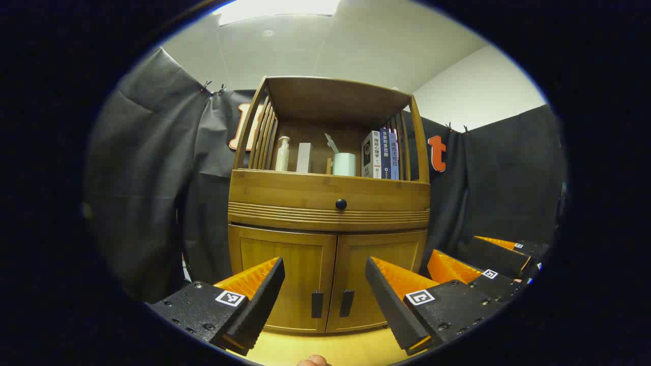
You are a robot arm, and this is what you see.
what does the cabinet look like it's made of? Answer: It looks like it's made of wood.
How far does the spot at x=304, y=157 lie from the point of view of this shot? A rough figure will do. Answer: 0.60 metres
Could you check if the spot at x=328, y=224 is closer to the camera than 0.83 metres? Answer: yep
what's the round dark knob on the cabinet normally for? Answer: pulling the drawer open
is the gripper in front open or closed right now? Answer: The gripper is open, with a clear gap between its fingers.
